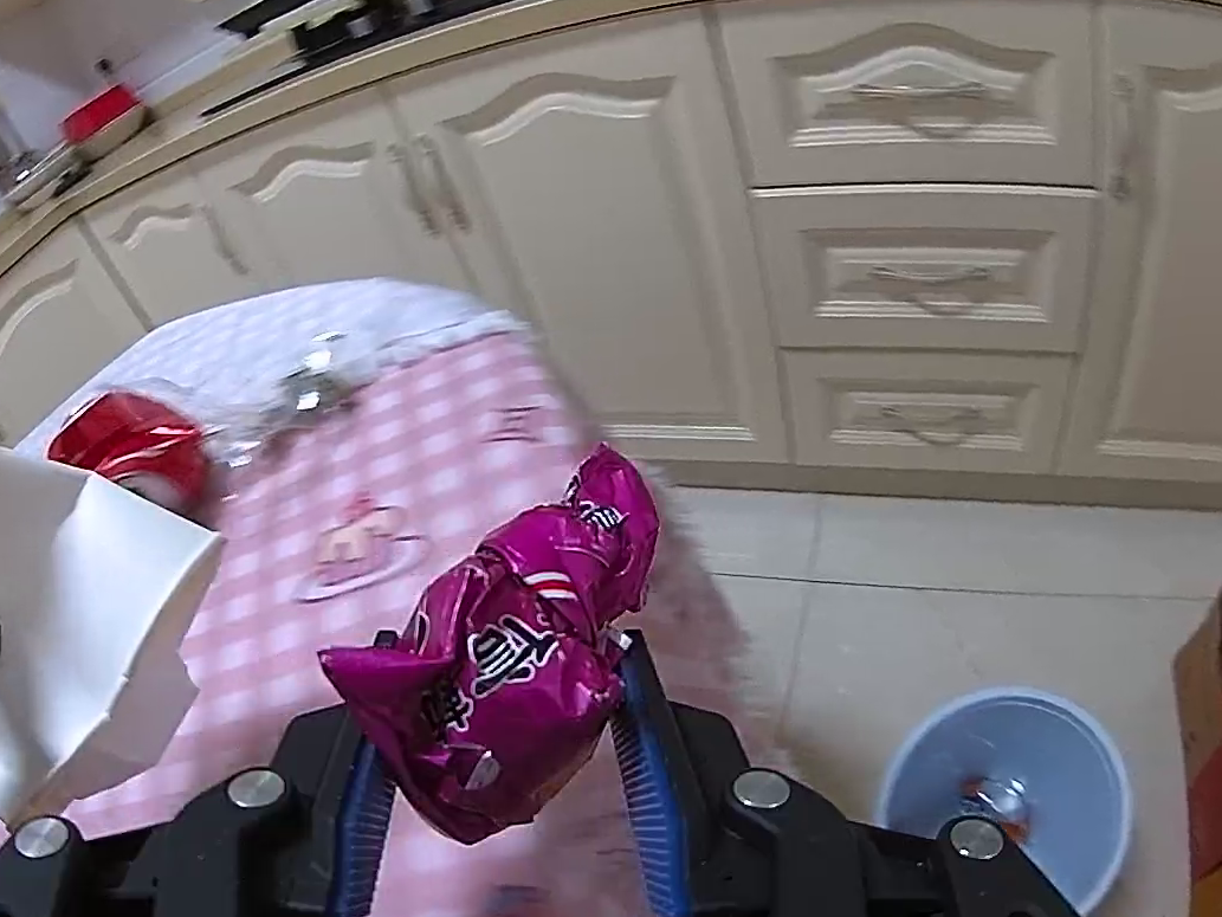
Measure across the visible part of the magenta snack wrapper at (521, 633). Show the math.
True size ≈ 3.3 cm
Edges: (466, 558), (598, 737)
Apparent size = √((598 - 466)² + (737 - 558)²) = 222 px
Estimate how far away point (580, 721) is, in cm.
9.8
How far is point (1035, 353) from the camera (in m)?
0.725
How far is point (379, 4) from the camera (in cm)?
86.1
